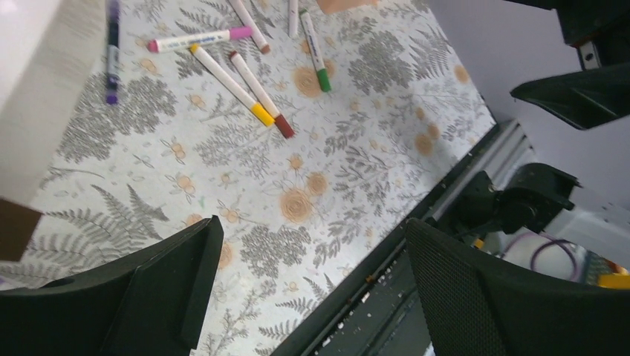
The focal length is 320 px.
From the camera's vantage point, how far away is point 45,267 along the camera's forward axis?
256mm

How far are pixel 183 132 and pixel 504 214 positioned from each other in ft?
1.39

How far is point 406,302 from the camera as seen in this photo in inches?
16.88

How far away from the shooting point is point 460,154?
1.869 ft

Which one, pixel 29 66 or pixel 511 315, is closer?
pixel 511 315

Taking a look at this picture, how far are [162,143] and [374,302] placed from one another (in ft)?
1.02

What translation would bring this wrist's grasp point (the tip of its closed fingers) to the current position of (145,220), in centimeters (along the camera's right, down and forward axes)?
(-15.9, 1.8, 15.0)

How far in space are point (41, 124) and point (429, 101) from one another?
20.81 inches

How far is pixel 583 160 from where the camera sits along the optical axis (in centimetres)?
65.5

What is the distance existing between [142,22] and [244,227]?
247mm

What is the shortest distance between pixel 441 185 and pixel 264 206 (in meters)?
0.31

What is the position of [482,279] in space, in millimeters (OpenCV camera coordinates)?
(42, 25, 80)

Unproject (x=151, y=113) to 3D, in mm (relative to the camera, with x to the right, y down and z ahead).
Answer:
(-169, -70, 324)

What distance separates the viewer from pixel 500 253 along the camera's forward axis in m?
0.56

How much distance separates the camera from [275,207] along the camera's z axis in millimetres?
369

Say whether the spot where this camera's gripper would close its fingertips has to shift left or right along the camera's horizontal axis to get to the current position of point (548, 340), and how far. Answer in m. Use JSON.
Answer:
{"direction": "right", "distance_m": 0.045}

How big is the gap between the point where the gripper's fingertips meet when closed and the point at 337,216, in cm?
26.2

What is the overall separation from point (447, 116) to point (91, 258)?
55.9 centimetres

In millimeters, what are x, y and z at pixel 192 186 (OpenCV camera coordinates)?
(-128, 5, 328)

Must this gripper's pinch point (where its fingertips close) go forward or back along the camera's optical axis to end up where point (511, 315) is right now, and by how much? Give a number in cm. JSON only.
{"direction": "back", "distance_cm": 8.1}

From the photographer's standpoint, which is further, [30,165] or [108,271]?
[30,165]

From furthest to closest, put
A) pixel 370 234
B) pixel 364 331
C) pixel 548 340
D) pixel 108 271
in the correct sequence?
pixel 370 234 → pixel 364 331 → pixel 108 271 → pixel 548 340

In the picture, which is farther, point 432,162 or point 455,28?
point 455,28

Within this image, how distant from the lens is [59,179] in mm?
274

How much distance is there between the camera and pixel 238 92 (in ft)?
1.21

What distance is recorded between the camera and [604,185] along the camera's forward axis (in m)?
0.65

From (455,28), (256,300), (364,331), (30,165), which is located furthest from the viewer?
(455,28)
